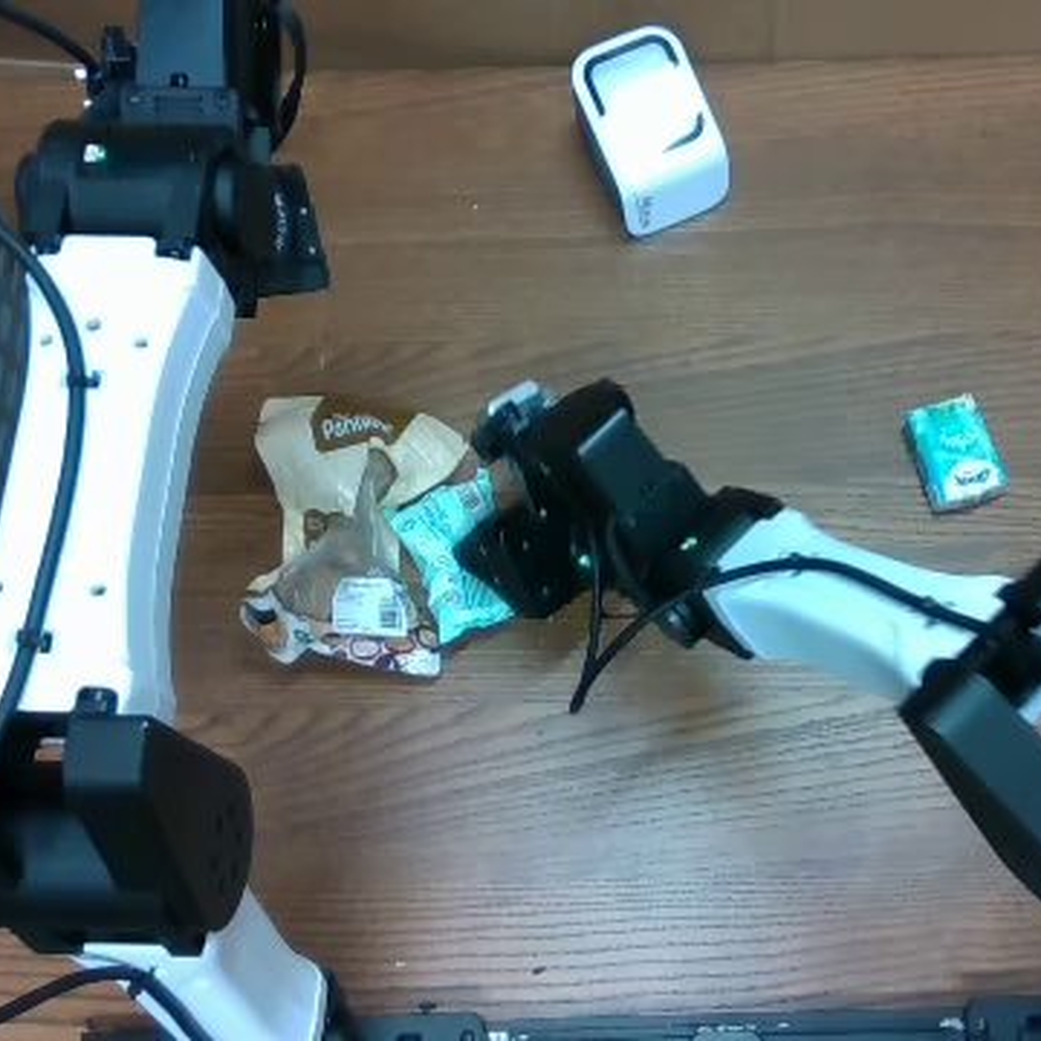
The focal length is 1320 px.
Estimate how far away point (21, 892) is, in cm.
46.6
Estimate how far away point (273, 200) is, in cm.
55.3
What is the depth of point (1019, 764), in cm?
48.3
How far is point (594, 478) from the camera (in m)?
0.709
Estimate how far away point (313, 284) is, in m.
0.719
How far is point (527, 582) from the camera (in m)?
0.806
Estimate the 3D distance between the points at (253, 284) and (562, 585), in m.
0.261
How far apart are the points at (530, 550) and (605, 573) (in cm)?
5.2
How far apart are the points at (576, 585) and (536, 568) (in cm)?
3.3
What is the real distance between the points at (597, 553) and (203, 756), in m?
0.340
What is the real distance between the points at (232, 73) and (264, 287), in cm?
14.4
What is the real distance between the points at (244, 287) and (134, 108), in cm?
9.4
